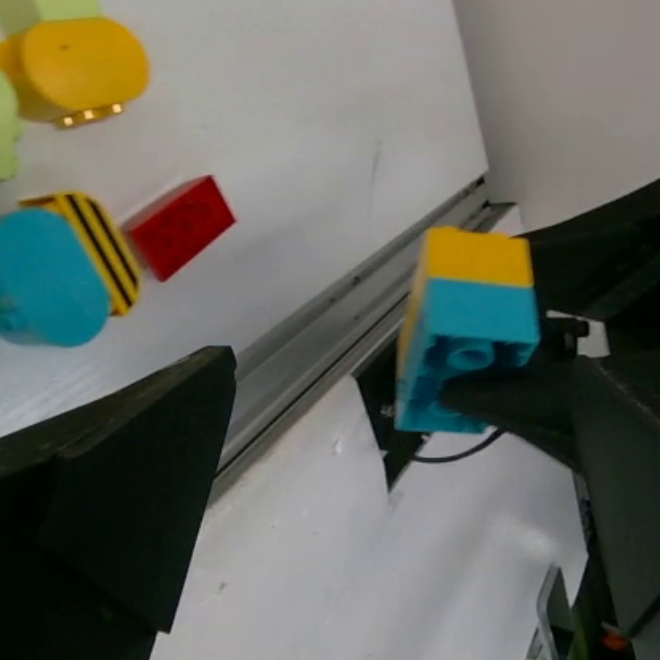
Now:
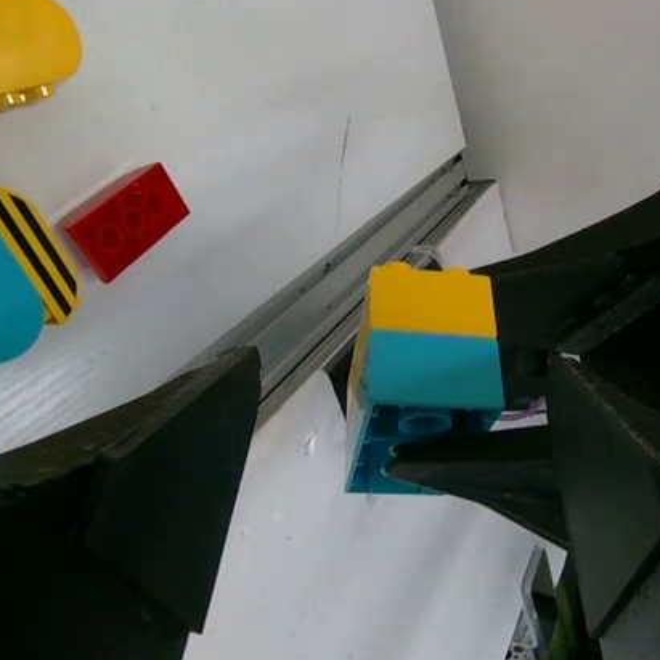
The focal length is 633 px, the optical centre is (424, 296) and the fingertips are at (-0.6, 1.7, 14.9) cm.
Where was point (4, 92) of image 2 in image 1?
[83, 109]
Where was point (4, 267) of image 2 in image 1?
[79, 262]
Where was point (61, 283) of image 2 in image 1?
[125, 279]
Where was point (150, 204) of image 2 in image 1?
[201, 212]
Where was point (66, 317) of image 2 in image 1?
[127, 310]
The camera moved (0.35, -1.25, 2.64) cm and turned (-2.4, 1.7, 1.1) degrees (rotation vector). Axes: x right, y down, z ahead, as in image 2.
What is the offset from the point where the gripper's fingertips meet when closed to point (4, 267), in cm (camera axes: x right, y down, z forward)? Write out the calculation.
Match in image 1: (79, 262)
Lens distortion: small
Without the rotation = (79, 262) rotated by (2.4, -1.7, -1.1) degrees = (52, 241)
Disparity in x = 52 - 4 = 48 px
Pixels from centre = 52 - 424 = -372 px
Depth = (focal length * move right - pixels from centre * move ahead) / disparity = (633 * 0.35 - (-372) * 2.64) / 48 = (221.55 - (-982.08)) / 48 = 1203.63 / 48 = 25.1 cm
Right of the camera ≈ -16.9 cm
Down from the camera ≈ -1.2 cm
Offset = (right, down, depth) - fingertips = (-16.9, -1.2, 25.1) - (-0.6, 1.7, 14.9) = (-16.3, -2.9, 10.2) cm
Between the fingers? no
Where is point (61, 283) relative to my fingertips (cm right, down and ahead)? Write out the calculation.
Match in image 1: (125, 279)
Lens distortion: small
Without the rotation = (125, 279) rotated by (2.4, -1.7, -1.1) degrees = (101, 258)
Disparity in x = 101 - 61 = 40 px
Pixels from centre = 101 - 424 = -323 px
Depth = (focal length * move right - pixels from centre * move ahead) / disparity = (633 * 0.35 - (-323) * 2.64) / 40 = (221.55 - (-852.72)) / 40 = 1074.27 / 40 = 26.9 cm
Right of the camera = (x - centre x) * depth / focal length = (61 - 424) * 26.9 / 633 = -15.4 cm
Down from the camera = (y - centre y) * depth / focal length = (283 - 296) * 26.9 / 633 = -0.6 cm
Offset = (right, down, depth) - fingertips = (-15.4, -0.6, 26.9) - (-0.6, 1.7, 14.9) = (-14.8, -2.3, 12.0) cm
Between the fingers? no
